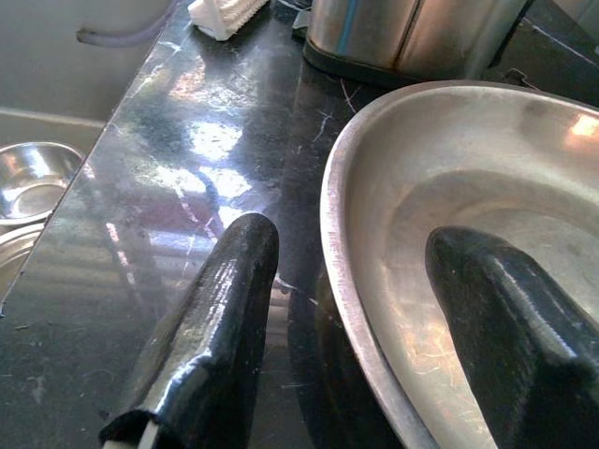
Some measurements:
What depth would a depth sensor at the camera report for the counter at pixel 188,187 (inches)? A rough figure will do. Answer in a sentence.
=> The depth is 6 inches.
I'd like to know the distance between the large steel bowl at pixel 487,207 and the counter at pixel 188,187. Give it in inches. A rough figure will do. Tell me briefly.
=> Approximately 5 inches.
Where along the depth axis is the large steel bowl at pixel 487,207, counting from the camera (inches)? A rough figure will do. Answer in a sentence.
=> It's about 7 inches away.
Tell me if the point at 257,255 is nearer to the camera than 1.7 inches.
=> no
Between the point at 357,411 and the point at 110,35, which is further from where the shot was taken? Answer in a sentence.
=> The point at 110,35 is deeper.
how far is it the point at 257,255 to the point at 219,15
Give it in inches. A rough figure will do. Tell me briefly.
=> Somewhere around 8 inches.
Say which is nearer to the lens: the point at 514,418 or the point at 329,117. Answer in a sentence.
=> The point at 514,418 is closest.
